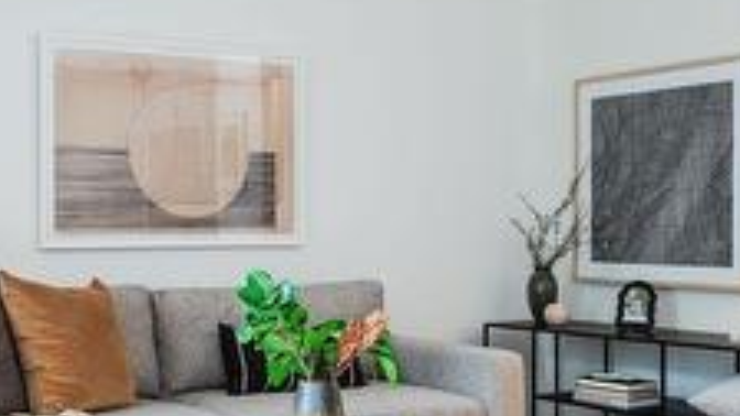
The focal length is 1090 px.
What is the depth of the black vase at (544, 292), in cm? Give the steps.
Edge pixels: (542, 266), (542, 325)
Physical size: about 25.6 cm
Size in pixels = 325 - 266 = 59 px
Distance = focal length * physical size / size in pixels = 1090 * 25.6 / 59 = 472.9 cm
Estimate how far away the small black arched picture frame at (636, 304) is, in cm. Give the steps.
Edge pixels: (636, 280), (636, 334)
Physical size: about 22.6 cm
Size in pixels = 334 - 280 = 54 px
Distance = focal length * physical size / size in pixels = 1090 * 22.6 / 54 = 456.2 cm
